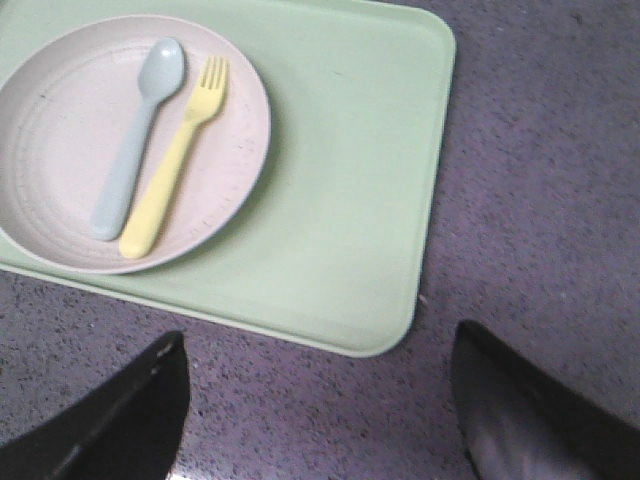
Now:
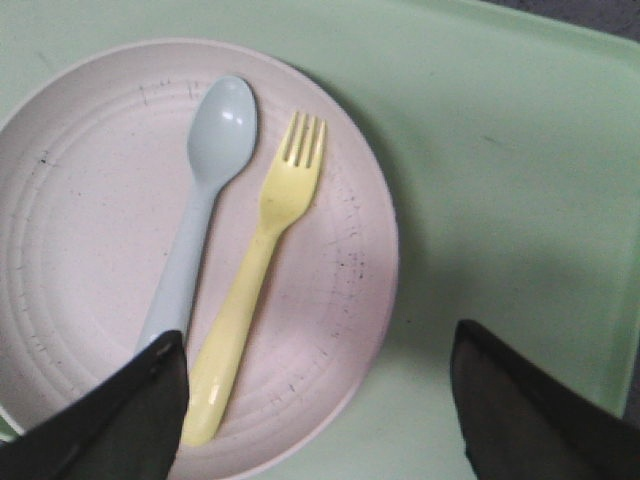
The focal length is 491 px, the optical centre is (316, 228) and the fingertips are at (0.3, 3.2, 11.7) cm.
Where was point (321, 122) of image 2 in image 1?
[226, 60]
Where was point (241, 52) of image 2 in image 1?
[175, 20]
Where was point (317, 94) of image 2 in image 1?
[224, 43]
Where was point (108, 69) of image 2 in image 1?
[89, 37]
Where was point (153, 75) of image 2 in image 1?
[118, 43]
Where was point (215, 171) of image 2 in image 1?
[155, 93]
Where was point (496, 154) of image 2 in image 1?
[342, 81]
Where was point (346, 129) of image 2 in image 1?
[242, 64]
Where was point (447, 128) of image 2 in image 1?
[310, 68]
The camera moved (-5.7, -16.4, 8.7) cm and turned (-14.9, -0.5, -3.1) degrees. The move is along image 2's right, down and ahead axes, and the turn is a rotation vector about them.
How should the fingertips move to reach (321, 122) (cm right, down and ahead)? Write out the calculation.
In image 1: (226, 60)
Lens distortion: small
Corrected for the turn = (226, 60) rotated by (14.9, 0.5, 3.1) degrees = (232, -106)
Shift in y = -106 - 122 = -228 px
Pixels from centre = -106 - 228 = -334 px
Depth = (focal length * move down - pixels from centre * move ahead) / shift = (491 * (-16.4) - (-334) * 8.7) / (-228) = (-8052.4 - (-2905.8)) / (-228) = -5146.6 / (-228) = 22.6 cm
Right of the camera = (x - centre x) * depth / focal length = (321 - 316) * 22.6 / 491 = 0.2 cm
Down from the camera = (y - centre y) * depth / focal length = (122 - 228) * 22.6 / 491 = -4.9 cm
From the fingertips = (right, down, depth) - fingertips = (0.2, -4.9, 22.6) - (0.3, 3.2, 11.7) = (-0.1, -8.1, 10.9) cm
Between the fingers? no
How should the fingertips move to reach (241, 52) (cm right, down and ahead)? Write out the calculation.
In image 1: (175, 20)
Lens distortion: small
Corrected for the turn = (175, 20) rotated by (14.9, 0.5, 3.1) degrees = (174, -162)
Shift in y = -162 - 52 = -214 px
Pixels from centre = -162 - 228 = -390 px
Depth = (focal length * move down - pixels from centre * move ahead) / shift = (491 * (-16.4) - (-390) * 8.7) / (-214) = (-8052.4 - (-3393)) / (-214) = -4659.4 / (-214) = 21.8 cm
Right of the camera = (x - centre x) * depth / focal length = (241 - 316) * 21.8 / 491 = -3.3 cm
Down from the camera = (y - centre y) * depth / focal length = (52 - 228) * 21.8 / 491 = -7.8 cm
From the fingertips = (right, down, depth) - fingertips = (-3.3, -7.8, 21.8) - (0.3, 3.2, 11.7) = (-3.6, -11.0, 10.1) cm
Between the fingers? no
